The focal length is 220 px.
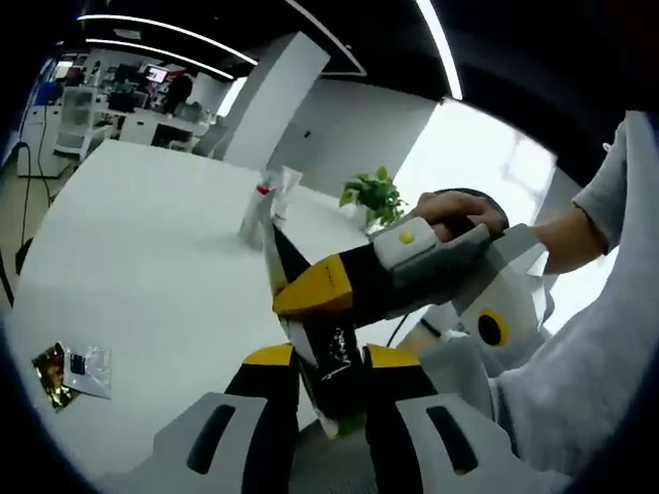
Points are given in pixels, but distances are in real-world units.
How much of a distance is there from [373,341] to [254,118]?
9.826 feet

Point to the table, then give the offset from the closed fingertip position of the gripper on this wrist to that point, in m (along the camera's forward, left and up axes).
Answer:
[154,268], offset (0.124, 0.268, 0.018)

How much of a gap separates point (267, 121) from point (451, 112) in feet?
8.231

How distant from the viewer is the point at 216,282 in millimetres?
311

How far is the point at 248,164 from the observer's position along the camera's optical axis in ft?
9.116

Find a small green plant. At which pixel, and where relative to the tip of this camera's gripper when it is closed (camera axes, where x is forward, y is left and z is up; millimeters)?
(375, 196), offset (1049, -236, 332)

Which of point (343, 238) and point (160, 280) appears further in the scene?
point (343, 238)

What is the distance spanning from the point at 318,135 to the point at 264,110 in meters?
1.037

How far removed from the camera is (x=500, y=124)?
1815 millimetres

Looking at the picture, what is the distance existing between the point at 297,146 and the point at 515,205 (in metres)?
3.356

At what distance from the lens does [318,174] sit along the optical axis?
125.43 inches

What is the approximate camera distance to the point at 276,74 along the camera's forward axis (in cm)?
216.2

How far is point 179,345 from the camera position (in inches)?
7.30

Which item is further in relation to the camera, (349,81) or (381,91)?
(349,81)

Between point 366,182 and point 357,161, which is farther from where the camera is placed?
point 357,161

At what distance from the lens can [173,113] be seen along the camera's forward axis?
2.181m

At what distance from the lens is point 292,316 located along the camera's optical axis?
0.108 meters

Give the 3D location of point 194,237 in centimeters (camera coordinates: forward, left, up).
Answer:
(37.2, 27.7, 1.9)

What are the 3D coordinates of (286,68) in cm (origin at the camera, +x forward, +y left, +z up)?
(217.2, 62.8, 241.4)
